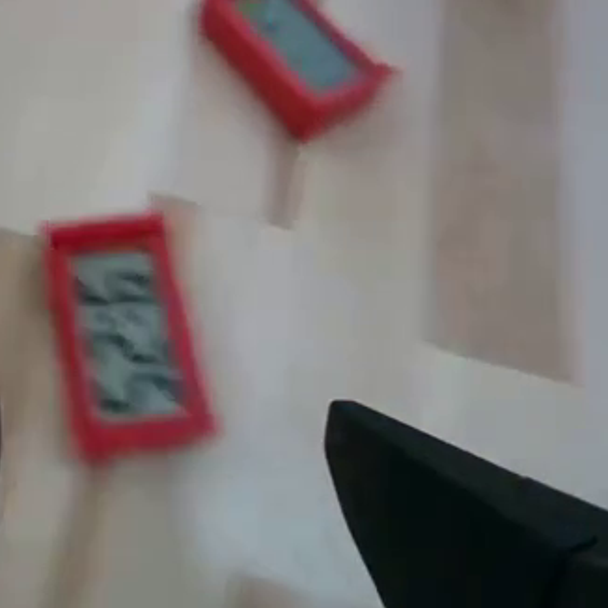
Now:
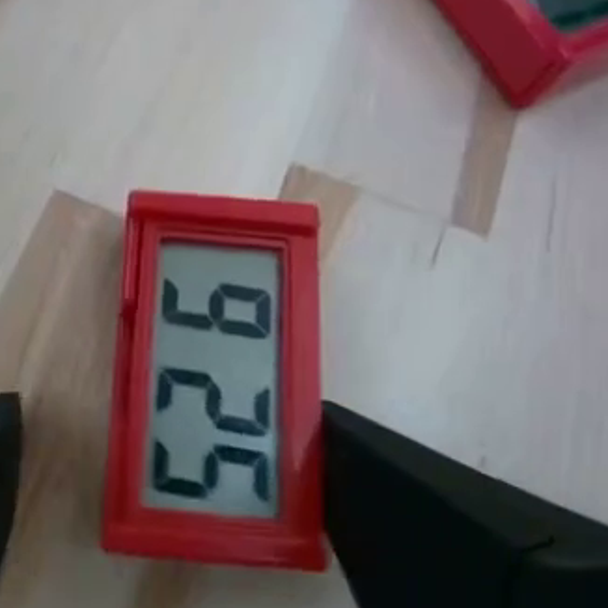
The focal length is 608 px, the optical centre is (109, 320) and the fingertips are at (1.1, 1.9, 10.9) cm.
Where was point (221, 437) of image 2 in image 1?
[134, 370]
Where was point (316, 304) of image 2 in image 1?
[178, 280]
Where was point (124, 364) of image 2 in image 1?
[60, 334]
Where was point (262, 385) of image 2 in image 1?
[154, 332]
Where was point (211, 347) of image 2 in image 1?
[116, 315]
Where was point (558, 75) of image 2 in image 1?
[318, 120]
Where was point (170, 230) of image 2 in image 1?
[75, 247]
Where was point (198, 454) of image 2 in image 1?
[121, 383]
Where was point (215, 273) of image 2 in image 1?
[109, 269]
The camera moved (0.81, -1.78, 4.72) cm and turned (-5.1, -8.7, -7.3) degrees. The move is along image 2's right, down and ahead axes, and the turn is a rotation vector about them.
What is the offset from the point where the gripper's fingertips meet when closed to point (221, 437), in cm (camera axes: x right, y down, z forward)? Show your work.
Same point in image 1: (134, 370)
Lens distortion: small
Corrected for the turn = (134, 370) rotated by (5.1, 8.7, 7.3) degrees = (224, 325)
Shift in y = 325 - 437 = -112 px
Pixels from centre = 325 - 320 = 5 px
Depth = (focal length * move down - pixels from centre * move ahead) / shift = (608 * (-1.78) - 5 * 4.72) / (-112) = (-1082.24 - 23.6) / (-112) = -1105.84 / (-112) = 9.9 cm
Right of the camera = (x - centre x) * depth / focal length = (221 - 109) * 9.9 / 608 = 1.8 cm
Down from the camera = (y - centre y) * depth / focal length = (437 - 320) * 9.9 / 608 = 1.9 cm
Offset = (right, down, depth) - fingertips = (1.8, 1.9, 9.9) - (1.1, 1.9, 10.9) = (0.7, 0.0, -1.0) cm
Would the fingertips close on that exact spot? yes
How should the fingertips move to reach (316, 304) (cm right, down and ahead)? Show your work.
Same point in image 1: (178, 280)
Lens distortion: small
Corrected for the turn = (178, 280) rotated by (5.1, 8.7, 7.3) degrees = (283, 239)
Shift in y = 239 - 304 = -65 px
Pixels from centre = 239 - 320 = -81 px
Depth = (focal length * move down - pixels from centre * move ahead) / shift = (608 * (-1.78) - (-81) * 4.72) / (-65) = (-1082.24 - (-382.32)) / (-65) = -699.92 / (-65) = 10.8 cm
Right of the camera = (x - centre x) * depth / focal length = (316 - 109) * 10.8 / 608 = 3.7 cm
Down from the camera = (y - centre y) * depth / focal length = (304 - 320) * 10.8 / 608 = -0.3 cm
Offset = (right, down, depth) - fingertips = (3.7, -0.3, 10.8) - (1.1, 1.9, 10.9) = (2.6, -2.2, -0.1) cm
Would the fingertips close on that exact spot? no
